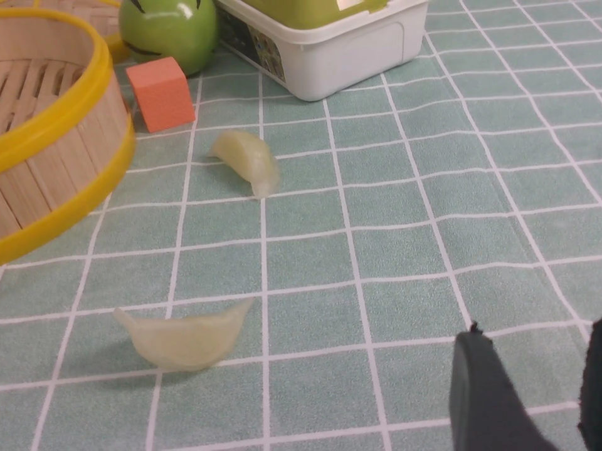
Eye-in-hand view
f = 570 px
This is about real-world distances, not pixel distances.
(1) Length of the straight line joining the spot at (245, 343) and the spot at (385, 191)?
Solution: 13.4 centimetres
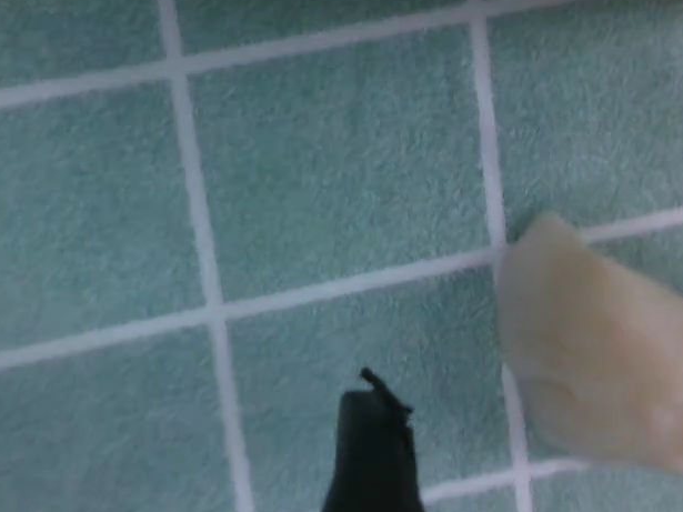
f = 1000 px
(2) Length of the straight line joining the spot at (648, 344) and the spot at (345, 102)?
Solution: 6.2 centimetres
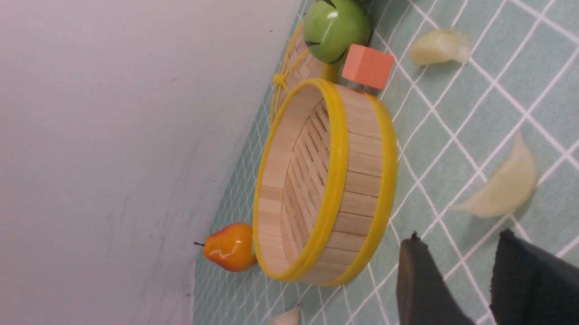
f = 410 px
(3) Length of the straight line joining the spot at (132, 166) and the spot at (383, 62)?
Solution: 69.2 centimetres
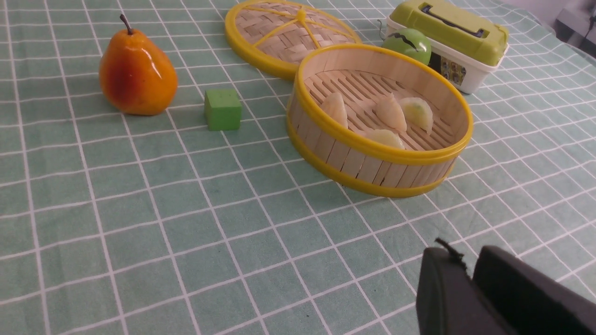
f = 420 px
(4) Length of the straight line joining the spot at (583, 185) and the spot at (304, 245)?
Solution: 45.6 centimetres
